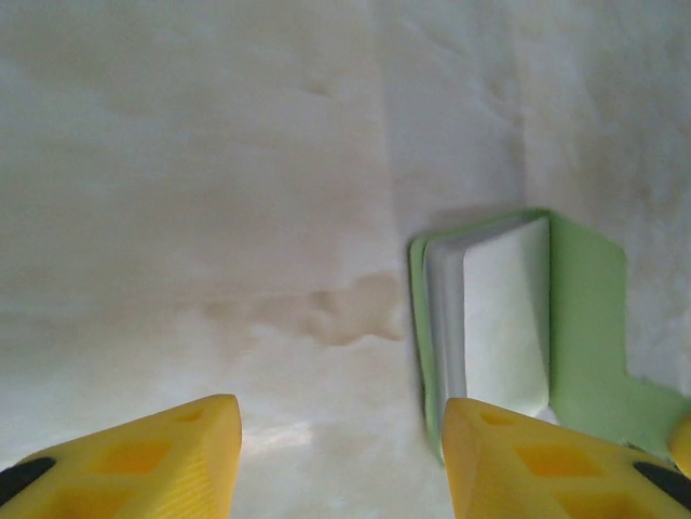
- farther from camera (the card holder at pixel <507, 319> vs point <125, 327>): the card holder at pixel <507, 319>
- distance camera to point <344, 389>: 16cm
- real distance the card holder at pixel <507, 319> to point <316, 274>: 9cm
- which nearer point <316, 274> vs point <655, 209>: point <316, 274>
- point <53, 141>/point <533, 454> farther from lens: point <53, 141>
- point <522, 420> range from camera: 8cm
